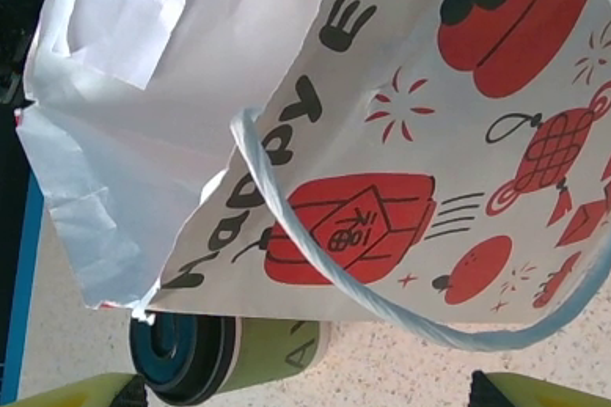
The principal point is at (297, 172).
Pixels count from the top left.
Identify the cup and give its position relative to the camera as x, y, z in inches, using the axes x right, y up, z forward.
(-2.4, -4.1, 13.8)
